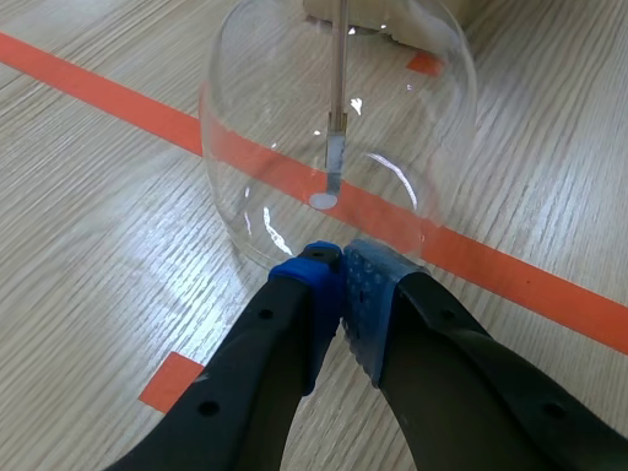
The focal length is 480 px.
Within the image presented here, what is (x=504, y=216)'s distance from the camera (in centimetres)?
20.9

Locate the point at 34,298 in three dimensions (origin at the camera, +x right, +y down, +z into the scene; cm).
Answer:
(-10.7, 2.4, 18.1)

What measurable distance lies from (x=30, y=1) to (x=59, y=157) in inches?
5.59

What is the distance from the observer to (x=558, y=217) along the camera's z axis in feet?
0.69

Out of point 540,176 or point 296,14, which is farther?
point 540,176

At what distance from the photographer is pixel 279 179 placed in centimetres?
21.4

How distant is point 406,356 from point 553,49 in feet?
0.82

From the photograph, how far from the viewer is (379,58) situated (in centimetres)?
27.0

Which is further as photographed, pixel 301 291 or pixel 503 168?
pixel 503 168

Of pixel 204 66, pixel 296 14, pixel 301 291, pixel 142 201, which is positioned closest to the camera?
pixel 301 291

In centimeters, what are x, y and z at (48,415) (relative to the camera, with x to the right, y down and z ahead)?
(-8.9, 6.0, 15.7)

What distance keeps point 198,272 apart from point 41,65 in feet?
0.54

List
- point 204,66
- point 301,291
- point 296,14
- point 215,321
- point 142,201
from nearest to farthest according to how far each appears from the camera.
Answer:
point 301,291, point 296,14, point 215,321, point 142,201, point 204,66

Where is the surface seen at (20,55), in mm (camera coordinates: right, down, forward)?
(-163, -100, 262)

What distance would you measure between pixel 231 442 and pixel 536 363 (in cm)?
14.4

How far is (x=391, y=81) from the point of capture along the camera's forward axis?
25.8 cm

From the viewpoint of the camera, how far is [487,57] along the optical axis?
0.27 meters

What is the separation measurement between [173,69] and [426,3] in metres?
0.14

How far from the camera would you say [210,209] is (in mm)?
206

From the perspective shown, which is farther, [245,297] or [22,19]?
[22,19]

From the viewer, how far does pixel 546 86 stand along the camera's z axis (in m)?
0.26

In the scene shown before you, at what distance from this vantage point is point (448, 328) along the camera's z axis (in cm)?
8.6
